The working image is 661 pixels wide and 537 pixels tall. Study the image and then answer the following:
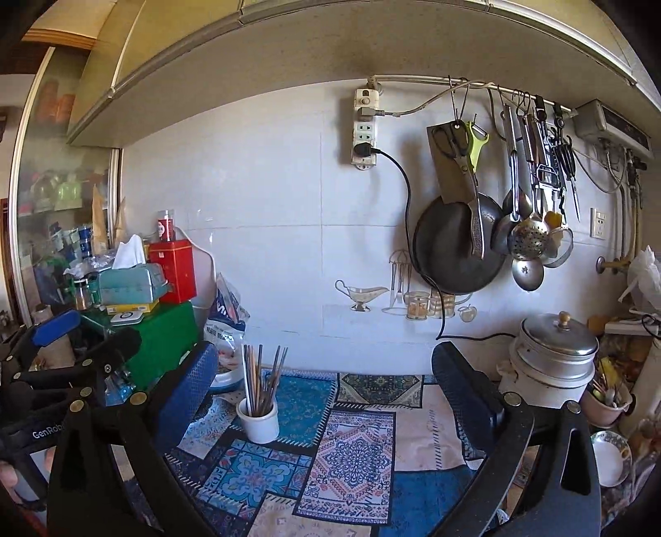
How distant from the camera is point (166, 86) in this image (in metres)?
0.410

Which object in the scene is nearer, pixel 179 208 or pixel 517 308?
pixel 517 308

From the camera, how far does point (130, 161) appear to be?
0.751 meters

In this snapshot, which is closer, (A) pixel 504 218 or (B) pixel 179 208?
(A) pixel 504 218

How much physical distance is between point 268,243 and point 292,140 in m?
0.281

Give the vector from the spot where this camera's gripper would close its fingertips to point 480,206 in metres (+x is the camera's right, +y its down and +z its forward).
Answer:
(0.319, -0.172, 0.308)

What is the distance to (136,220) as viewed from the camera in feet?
2.593

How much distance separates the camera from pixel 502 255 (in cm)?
47.0

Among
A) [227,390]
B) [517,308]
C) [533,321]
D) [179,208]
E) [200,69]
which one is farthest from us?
[179,208]

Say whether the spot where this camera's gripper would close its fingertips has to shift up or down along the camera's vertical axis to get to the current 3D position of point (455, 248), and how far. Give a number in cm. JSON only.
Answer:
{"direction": "up", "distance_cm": 8.8}

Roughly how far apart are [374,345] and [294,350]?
0.765 feet

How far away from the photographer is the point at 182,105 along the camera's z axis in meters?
0.544

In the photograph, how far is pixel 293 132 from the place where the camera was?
58.5 centimetres

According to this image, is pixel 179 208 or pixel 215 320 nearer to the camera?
pixel 215 320

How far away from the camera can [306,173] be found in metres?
0.602

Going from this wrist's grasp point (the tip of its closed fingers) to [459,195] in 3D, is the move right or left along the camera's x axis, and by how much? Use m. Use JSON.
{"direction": "right", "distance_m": 0.275}

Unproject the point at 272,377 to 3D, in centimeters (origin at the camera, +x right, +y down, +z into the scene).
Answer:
(-11.7, 24.0, 54.3)

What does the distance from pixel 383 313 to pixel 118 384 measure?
740mm

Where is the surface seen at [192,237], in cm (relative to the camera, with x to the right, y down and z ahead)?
(-41.3, -11.4, 73.0)

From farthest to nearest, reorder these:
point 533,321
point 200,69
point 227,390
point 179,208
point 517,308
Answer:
1. point 179,208
2. point 227,390
3. point 517,308
4. point 533,321
5. point 200,69

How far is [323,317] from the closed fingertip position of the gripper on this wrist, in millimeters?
553

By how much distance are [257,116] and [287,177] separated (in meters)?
0.210

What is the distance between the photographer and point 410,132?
51.4 centimetres

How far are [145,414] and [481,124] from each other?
2.383 feet

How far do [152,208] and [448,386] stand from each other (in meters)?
0.988

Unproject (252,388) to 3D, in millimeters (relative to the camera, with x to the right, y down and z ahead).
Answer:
(-165, 268, 538)

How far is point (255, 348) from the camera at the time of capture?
2.480 ft
